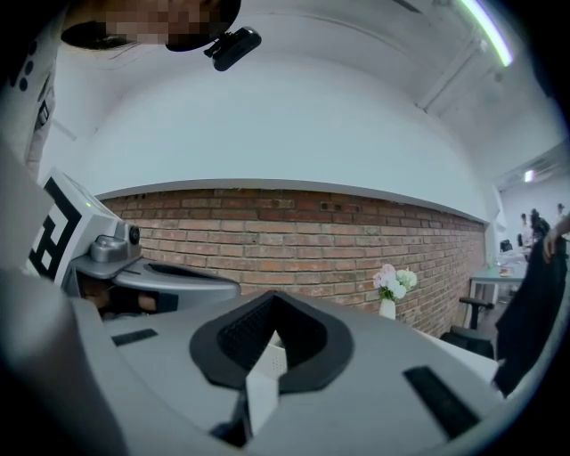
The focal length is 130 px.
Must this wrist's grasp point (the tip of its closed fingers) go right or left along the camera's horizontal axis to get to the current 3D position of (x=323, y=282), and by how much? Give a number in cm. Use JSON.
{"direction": "right", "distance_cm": 20.1}

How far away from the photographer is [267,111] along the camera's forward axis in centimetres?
55.8

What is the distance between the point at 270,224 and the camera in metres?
0.607

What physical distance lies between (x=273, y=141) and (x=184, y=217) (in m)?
0.558

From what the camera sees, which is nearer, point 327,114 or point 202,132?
point 202,132

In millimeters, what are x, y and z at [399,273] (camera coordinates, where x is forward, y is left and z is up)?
(378, -425, -169)

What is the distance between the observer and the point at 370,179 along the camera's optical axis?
532 millimetres

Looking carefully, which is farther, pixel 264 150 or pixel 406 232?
pixel 406 232

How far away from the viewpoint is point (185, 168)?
480mm

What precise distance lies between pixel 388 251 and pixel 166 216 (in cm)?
120.5

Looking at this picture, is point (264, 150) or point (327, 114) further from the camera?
point (327, 114)

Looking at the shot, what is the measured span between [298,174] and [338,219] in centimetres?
30.2

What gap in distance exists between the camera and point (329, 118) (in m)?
0.584

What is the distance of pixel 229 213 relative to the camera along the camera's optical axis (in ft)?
1.982

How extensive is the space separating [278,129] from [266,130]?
0.054 m

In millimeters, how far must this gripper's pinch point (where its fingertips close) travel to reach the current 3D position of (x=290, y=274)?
496

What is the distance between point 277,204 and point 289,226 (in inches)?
4.74

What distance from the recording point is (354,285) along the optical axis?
22.76 inches

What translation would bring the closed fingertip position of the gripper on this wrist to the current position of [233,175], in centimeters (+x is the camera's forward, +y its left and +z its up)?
(38.2, 17.8, 25.2)

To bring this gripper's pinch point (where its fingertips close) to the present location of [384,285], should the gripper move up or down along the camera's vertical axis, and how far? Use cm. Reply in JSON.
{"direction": "down", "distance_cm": 16.2}

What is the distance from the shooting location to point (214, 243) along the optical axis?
1.892ft

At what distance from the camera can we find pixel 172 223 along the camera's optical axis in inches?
22.63

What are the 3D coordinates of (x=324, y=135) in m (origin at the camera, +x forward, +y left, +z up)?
(0.556, -0.207, 0.437)

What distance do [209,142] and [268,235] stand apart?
50.2cm

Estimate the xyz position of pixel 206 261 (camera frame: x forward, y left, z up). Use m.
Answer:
(0.560, 0.344, -0.158)
